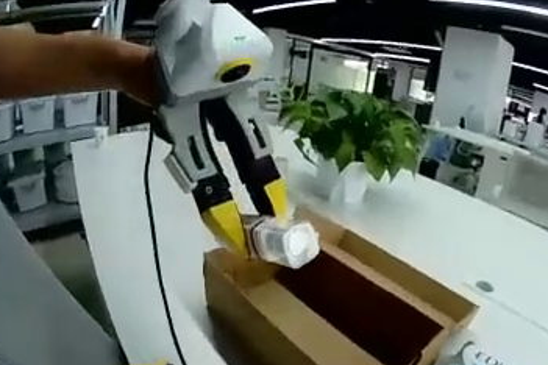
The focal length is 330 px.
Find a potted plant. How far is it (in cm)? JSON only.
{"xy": [348, 138], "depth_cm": 75.5}
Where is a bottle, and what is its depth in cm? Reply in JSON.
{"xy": [283, 242], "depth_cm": 21.5}
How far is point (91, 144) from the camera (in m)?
1.20
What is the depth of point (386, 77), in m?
5.51
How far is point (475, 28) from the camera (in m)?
4.46
